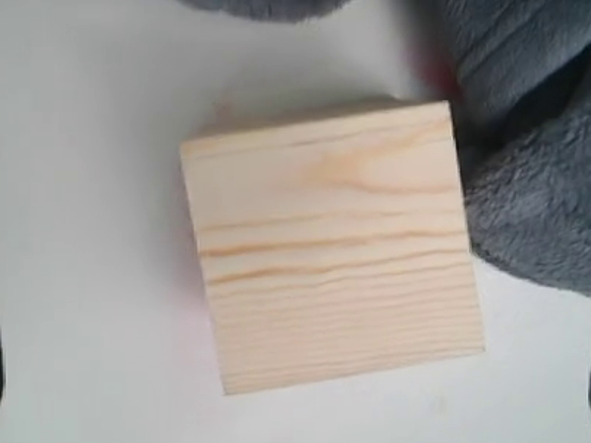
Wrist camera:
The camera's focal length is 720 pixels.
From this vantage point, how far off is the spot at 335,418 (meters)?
approximately 0.312 m
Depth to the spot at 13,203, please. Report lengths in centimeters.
approximately 28.7 cm
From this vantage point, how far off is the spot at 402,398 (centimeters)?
approximately 31.3 cm
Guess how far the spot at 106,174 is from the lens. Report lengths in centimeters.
approximately 28.7 cm
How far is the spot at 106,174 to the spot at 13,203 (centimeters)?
approximately 3.8 cm
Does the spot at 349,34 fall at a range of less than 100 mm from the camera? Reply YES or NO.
NO
